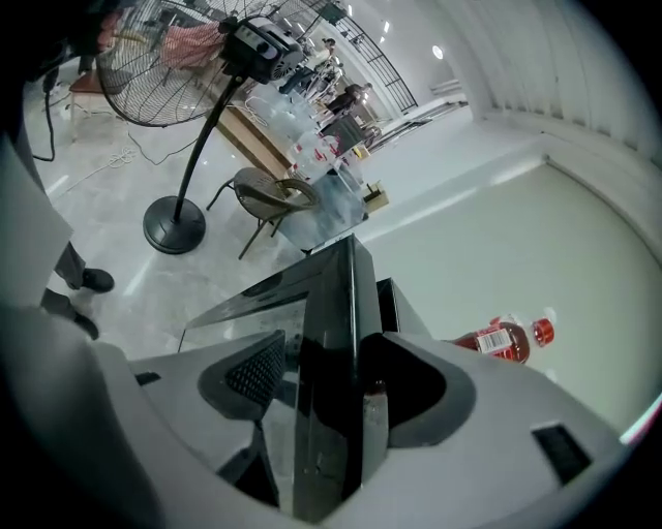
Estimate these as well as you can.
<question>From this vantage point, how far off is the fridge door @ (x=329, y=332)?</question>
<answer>10.1 cm</answer>
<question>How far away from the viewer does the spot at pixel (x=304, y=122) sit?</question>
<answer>259.8 cm</answer>
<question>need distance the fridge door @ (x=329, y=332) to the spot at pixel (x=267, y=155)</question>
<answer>217.3 cm</answer>
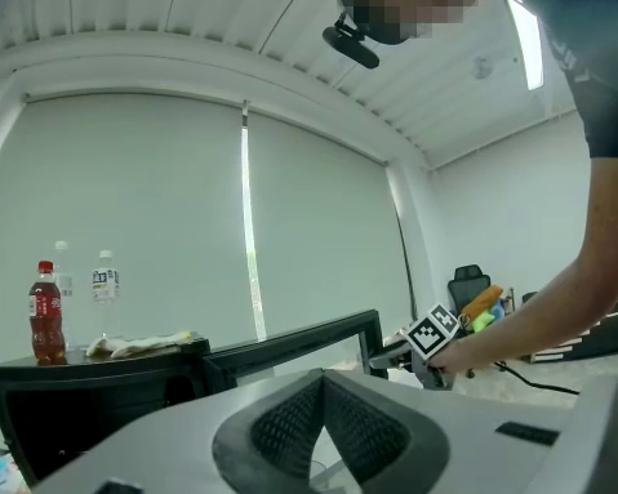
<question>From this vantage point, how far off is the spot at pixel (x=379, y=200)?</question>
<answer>201.9 cm</answer>
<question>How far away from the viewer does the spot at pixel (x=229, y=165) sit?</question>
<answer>116.3 cm</answer>
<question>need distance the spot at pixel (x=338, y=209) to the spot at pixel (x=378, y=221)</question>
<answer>54.3 cm</answer>
